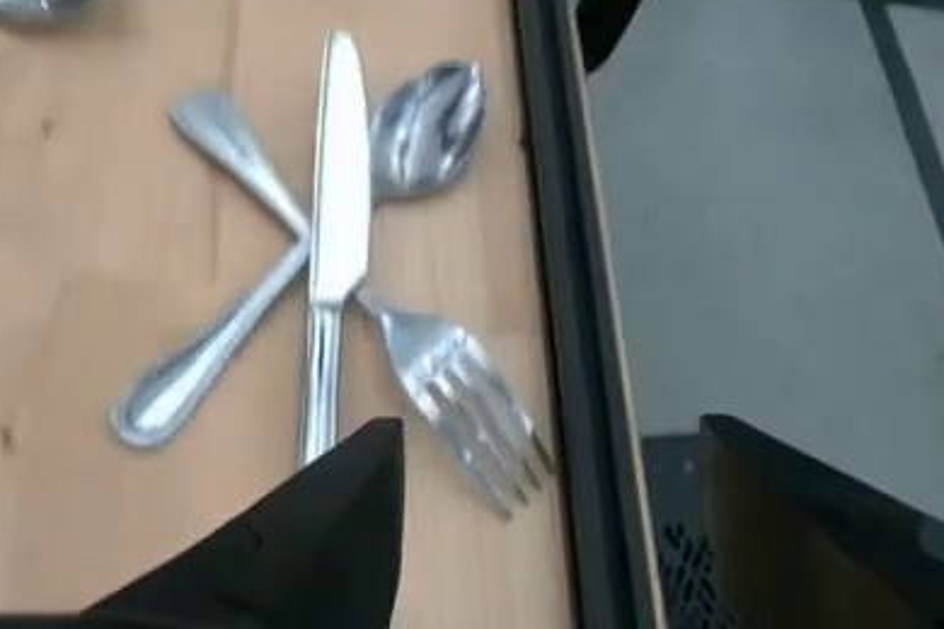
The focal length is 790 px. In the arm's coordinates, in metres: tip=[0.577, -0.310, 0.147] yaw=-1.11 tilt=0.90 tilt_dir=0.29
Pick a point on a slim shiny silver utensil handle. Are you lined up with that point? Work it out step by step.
Slim shiny silver utensil handle: pixel (153, 414)
Spot straight below the gripper: (403, 614)
Error right in the picture ~ -0.080 m
Error up in the picture ~ 0.054 m
Picture right, in the arm's axes = (cos(yaw), sin(yaw)) = (cos(-1.11), sin(-1.11)) = (0.445, -0.896)
Picture up, in the arm's axes = (-sin(yaw), cos(yaw)) = (0.896, 0.445)
Move = error right * picture right + error up * picture up = -0.080 * (0.445, -0.896) + 0.054 * (0.896, 0.445) = (0.013, 0.096) m
Goal = tip + move = (0.577, -0.310) + (0.013, 0.096) = (0.590, -0.214) m
Distance to move = sqrt(0.013**2 + 0.096**2) = 0.097 m
Lined up (within 0.02 m)? 0.097 >= 0.02, so no
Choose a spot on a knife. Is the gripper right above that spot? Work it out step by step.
Knife: pixel (340, 209)
Spot straight below the gripper: (403, 614)
Error right in the picture ~ -0.031 m
Error up in the picture ~ 0.131 m
Picture right, in the arm's axes = (cos(yaw), sin(yaw)) = (cos(-1.11), sin(-1.11)) = (0.445, -0.896)
Picture up, in the arm's axes = (-sin(yaw), cos(yaw)) = (0.896, 0.445)
Move = error right * picture right + error up * picture up = -0.031 * (0.445, -0.896) + 0.131 * (0.896, 0.445) = (0.104, 0.086) m
Goal = tip + move = (0.577, -0.310) + (0.104, 0.086) = (0.681, -0.224) m
Distance to move = sqrt(0.104**2 + 0.086**2) = 0.135 m
Lined up (within 0.02 m)? 0.135 >= 0.02, so no
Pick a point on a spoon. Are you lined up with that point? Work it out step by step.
Spoon: pixel (427, 124)
Spot straight below the gripper: (403, 614)
Error right in the picture ~ -0.003 m
Error up in the picture ~ 0.172 m
Picture right, in the arm's axes = (cos(yaw), sin(yaw)) = (cos(-1.11), sin(-1.11)) = (0.445, -0.896)
Picture up, in the arm's axes = (-sin(yaw), cos(yaw)) = (0.896, 0.445)
Move = error right * picture right + error up * picture up = -0.003 * (0.445, -0.896) + 0.172 * (0.896, 0.445) = (0.153, 0.079) m
Goal = tip + move = (0.577, -0.310) + (0.153, 0.079) = (0.730, -0.231) m
Distance to move = sqrt(0.153**2 + 0.079**2) = 0.172 m
Lined up (within 0.02 m)? 0.172 >= 0.02, so no
